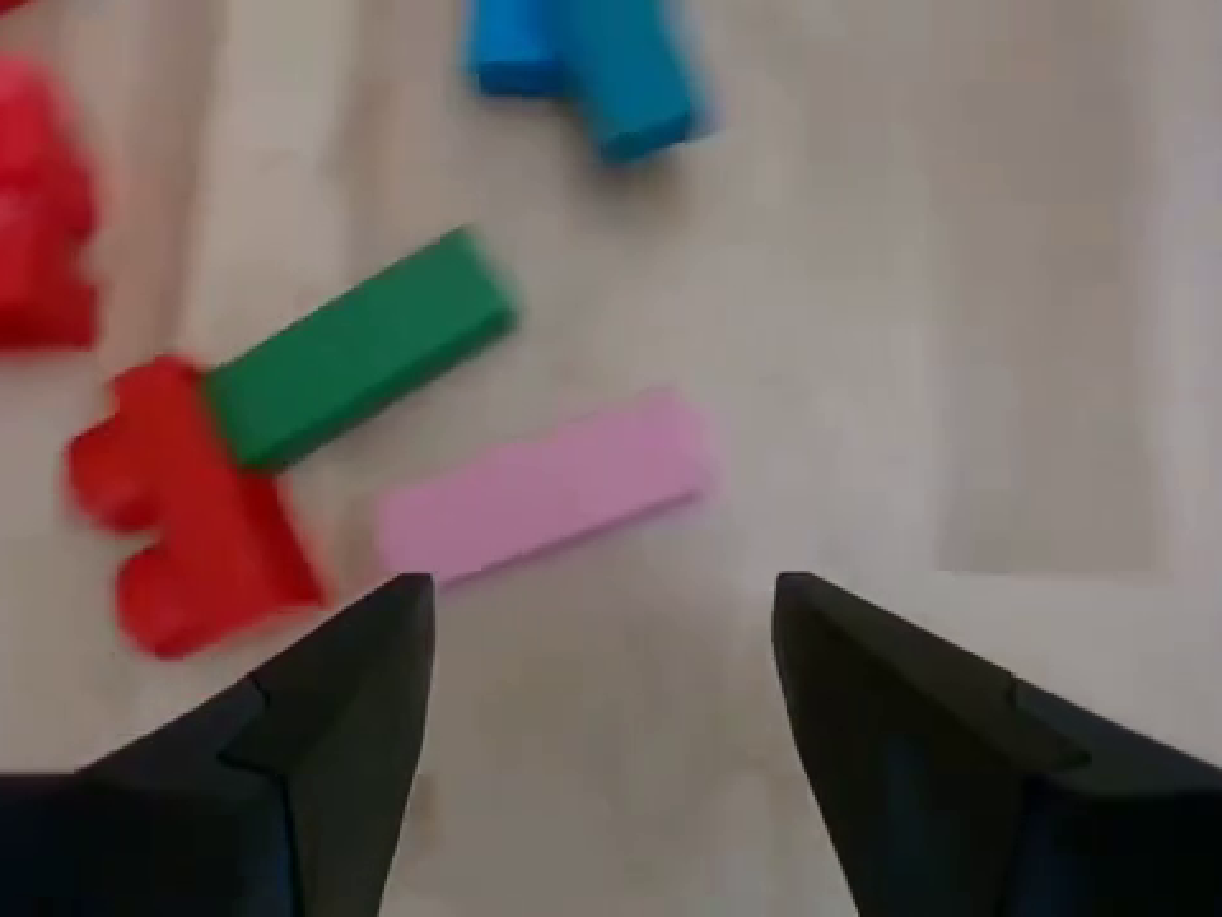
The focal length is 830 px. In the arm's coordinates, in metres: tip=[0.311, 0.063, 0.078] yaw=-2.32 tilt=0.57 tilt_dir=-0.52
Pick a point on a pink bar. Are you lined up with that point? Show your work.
Pink bar: pixel (563, 485)
Spot straight below the gripper: (626, 611)
Error right in the image ≈ -0.014 m
Error up in the image ≈ 0.028 m
Image right, in the arm's axes = (cos(yaw), sin(yaw)) = (cos(-2.32), sin(-2.32)) = (-0.681, -0.732)
Image up, in the arm's axes = (-sin(yaw), cos(yaw)) = (0.732, -0.681)
Move = error right · image right + error up · image up = -0.014 · (-0.681, -0.732) + 0.028 · (0.732, -0.681) = (0.030, -0.009) m
Target = tip + move = (0.311, 0.063) + (0.030, -0.009) = (0.341, 0.054) m
Length of the move = √(0.030² + (-0.009)²) = 0.031 m
Lined up (within 0.02 m)? 0.031 ≥ 0.02, so no
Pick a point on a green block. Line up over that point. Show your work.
Green block: pixel (428, 309)
Spot straight below the gripper: (626, 611)
Error right in the image ≈ -0.044 m
Error up in the image ≈ 0.067 m
Image right, in the arm's axes = (cos(yaw), sin(yaw)) = (cos(-2.32), sin(-2.32)) = (-0.681, -0.732)
Image up, in the arm's axes = (-sin(yaw), cos(yaw)) = (0.732, -0.681)
Move = error right · image right + error up · image up = -0.044 · (-0.681, -0.732) + 0.067 · (0.732, -0.681) = (0.079, -0.013) m
Target = tip + move = (0.311, 0.063) + (0.079, -0.013) = (0.390, 0.050) m
Length of the move = √(0.079² + (-0.013)²) = 0.080 m
Lined up before the move (within 0.02 m)? 0.080 ≥ 0.02, so no
